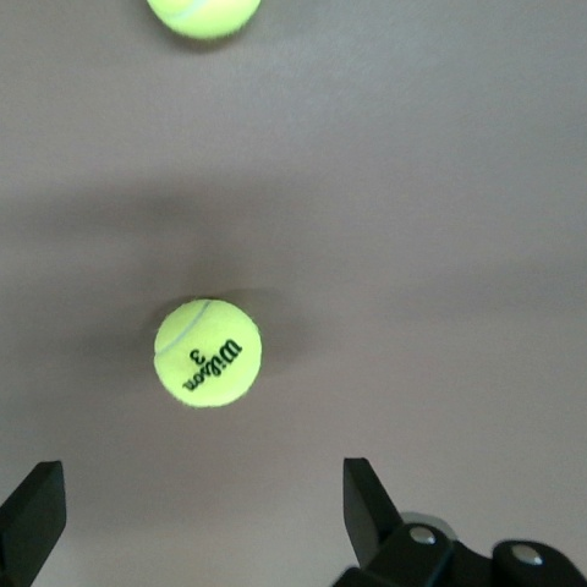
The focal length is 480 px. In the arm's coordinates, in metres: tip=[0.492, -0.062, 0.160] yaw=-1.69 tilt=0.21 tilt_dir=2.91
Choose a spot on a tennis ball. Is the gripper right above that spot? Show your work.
Tennis ball: pixel (209, 343)
Where the gripper would land: (218, 336)
Offset right in the picture ~ -0.005 m
Offset up in the picture ~ -0.003 m
Picture right, in the arm's axes = (cos(yaw), sin(yaw)) = (cos(-1.69), sin(-1.69)) = (-0.119, -0.993)
Picture up, in the arm's axes = (-sin(yaw), cos(yaw)) = (0.993, -0.119)
Move = offset right * picture right + offset up * picture up = -0.005 * (-0.119, -0.993) + (-0.003) * (0.993, -0.119) = (-0.002, 0.005) m
Goal = tip + move = (0.492, -0.062) + (-0.002, 0.005) = (0.490, -0.057) m
Length of the move = sqrt((-0.002)**2 + 0.005**2) = 0.005 m
Lined up (within 0.02 m)? 0.005 < 0.02, so yes
